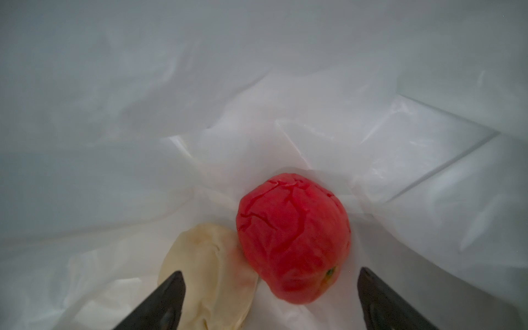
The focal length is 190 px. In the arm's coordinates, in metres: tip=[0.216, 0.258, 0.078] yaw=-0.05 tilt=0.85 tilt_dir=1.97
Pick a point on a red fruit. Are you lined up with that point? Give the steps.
Red fruit: at (292, 219)
Spot straight below the gripper: (280, 270)
Gap right in the picture ≈ 0.009 m
Gap up in the picture ≈ 0.027 m
Picture right, in the arm's axes = (cos(yaw), sin(yaw)) = (cos(-0.05), sin(-0.05)) = (0.999, -0.050)
Picture up, in the arm's axes = (-sin(yaw), cos(yaw)) = (0.050, 0.999)
Move = gap right · picture right + gap up · picture up = 0.009 · (0.999, -0.050) + 0.027 · (0.050, 0.999) = (0.010, 0.027) m
Goal = tip + move = (0.216, 0.258) + (0.010, 0.027) = (0.226, 0.285) m
Distance to move = √(0.010² + 0.027²) = 0.029 m
Lined up (within 0.02 m)? 0.029 ≥ 0.02, so no
